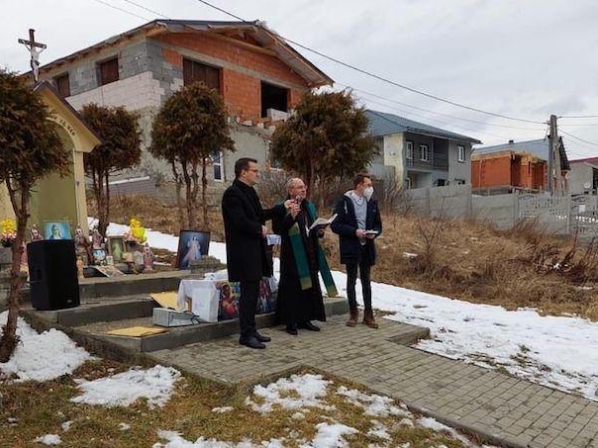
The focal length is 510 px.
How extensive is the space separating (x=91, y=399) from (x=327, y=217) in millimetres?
11911

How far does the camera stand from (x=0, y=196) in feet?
23.7

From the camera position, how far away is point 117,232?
36.3 ft

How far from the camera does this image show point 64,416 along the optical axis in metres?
3.33

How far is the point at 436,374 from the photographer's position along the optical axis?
4482 millimetres

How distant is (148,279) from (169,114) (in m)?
4.19

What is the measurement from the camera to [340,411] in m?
3.54

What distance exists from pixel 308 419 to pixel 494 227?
16.0 m

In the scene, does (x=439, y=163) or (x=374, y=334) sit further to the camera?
(x=439, y=163)

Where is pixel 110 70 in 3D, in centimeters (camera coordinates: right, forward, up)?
(-692, 1863, 563)

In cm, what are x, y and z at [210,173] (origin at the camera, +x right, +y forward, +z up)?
(-315, 1810, 180)

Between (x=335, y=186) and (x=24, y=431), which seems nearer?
(x=24, y=431)

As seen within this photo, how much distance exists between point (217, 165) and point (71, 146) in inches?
409

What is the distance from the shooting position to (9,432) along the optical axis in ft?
10.1

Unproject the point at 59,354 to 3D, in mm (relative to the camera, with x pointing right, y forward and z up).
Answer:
(-2093, 4441, -1144)

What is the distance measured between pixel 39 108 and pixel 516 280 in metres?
8.42

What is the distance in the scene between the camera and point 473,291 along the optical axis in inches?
368

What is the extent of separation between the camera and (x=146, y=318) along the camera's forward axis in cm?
558

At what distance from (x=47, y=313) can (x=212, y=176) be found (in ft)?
44.5

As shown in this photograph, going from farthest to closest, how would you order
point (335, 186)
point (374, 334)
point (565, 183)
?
point (565, 183) → point (335, 186) → point (374, 334)

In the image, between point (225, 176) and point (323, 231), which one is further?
point (225, 176)

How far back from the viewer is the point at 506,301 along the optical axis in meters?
8.70

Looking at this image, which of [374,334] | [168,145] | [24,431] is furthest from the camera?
[168,145]
